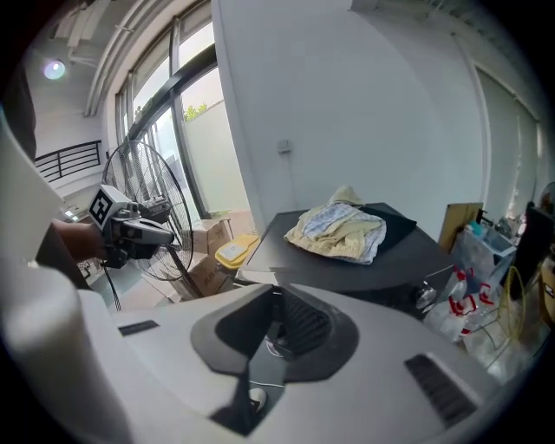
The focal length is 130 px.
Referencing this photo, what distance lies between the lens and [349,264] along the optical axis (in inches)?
11.45

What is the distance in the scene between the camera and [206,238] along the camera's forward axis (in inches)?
46.98

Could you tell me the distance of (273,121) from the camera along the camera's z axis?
774 millimetres

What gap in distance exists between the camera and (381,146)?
2.111 ft

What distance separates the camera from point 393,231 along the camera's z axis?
351mm

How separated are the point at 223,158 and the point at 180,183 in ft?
2.830

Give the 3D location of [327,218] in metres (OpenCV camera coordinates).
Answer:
(0.171, -0.004, 0.425)

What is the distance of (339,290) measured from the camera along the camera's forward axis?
0.236 meters

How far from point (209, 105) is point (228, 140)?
531mm

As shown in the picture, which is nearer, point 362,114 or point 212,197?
point 362,114

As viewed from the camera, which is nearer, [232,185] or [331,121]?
[331,121]

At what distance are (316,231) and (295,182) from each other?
0.604 metres

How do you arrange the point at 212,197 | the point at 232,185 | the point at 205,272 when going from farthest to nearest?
the point at 212,197 → the point at 232,185 → the point at 205,272

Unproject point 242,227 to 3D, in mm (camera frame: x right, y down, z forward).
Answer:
(-386, 93, 1440)

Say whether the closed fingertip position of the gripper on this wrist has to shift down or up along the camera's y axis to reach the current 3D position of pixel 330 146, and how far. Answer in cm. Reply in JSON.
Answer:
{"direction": "up", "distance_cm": 52.6}

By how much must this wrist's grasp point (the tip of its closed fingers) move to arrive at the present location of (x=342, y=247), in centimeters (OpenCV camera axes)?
(17.6, 1.9, 20.2)

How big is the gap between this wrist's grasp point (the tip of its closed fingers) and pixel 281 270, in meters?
0.242

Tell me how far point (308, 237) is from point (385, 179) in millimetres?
793

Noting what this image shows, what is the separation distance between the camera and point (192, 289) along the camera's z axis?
77.8 cm

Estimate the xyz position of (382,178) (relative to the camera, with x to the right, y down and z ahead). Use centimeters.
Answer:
(71.9, -27.9, 72.2)

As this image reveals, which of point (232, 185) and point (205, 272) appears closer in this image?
point (205, 272)

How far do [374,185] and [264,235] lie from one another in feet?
2.653

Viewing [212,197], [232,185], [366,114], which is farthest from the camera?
[212,197]

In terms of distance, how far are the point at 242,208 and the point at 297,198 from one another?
2.558ft

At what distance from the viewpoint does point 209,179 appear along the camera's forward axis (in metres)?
1.482

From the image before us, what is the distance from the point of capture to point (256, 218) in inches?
43.64

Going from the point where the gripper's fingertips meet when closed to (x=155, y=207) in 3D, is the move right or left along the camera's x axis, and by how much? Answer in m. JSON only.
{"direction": "left", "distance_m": 0.657}
